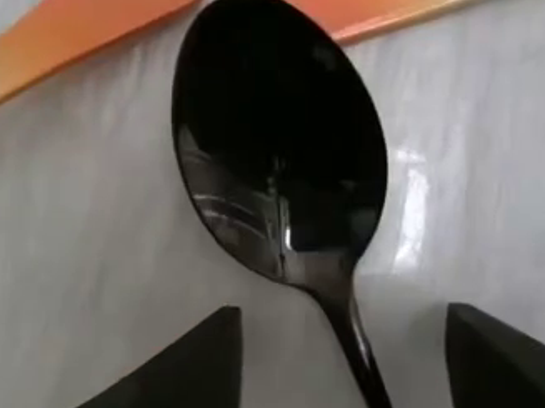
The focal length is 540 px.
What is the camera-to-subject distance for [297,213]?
3.91 inches

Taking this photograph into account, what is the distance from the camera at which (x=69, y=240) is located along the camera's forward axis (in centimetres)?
10.5

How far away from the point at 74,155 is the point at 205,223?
0.031 m

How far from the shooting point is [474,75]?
0.110m

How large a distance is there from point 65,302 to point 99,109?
3.8cm

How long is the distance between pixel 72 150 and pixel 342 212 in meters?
0.054

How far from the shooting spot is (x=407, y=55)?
0.362 ft

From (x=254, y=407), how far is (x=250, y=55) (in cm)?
6.6

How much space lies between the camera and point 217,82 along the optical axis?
3.96 inches

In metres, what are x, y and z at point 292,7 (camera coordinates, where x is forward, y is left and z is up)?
(0.102, -0.004, 0.036)

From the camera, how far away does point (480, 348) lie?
83mm

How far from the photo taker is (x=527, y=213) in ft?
0.352

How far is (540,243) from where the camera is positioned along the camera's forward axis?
106 mm

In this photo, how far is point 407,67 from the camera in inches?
4.33

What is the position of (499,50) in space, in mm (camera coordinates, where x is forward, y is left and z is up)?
(111, -46, 31)

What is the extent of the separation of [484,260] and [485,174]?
0.057 ft

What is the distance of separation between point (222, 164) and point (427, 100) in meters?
0.044

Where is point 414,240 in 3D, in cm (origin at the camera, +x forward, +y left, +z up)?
(10.6, -2.8, -0.7)
